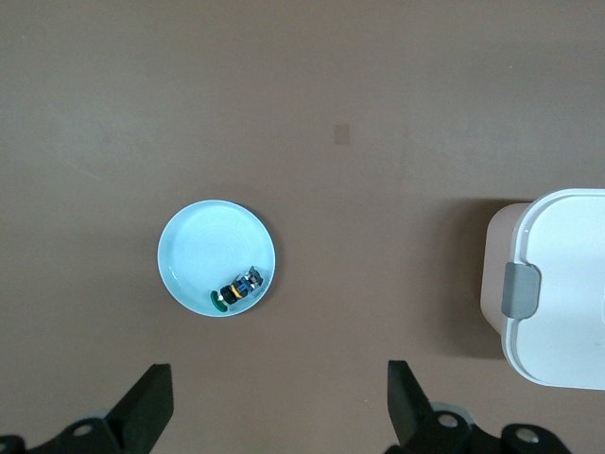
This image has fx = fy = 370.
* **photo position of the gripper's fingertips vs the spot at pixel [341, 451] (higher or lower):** higher
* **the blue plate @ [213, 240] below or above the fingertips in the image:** above
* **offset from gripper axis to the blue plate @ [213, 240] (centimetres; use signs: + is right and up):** [-14, 1]
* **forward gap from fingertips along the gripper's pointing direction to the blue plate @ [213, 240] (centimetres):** 42
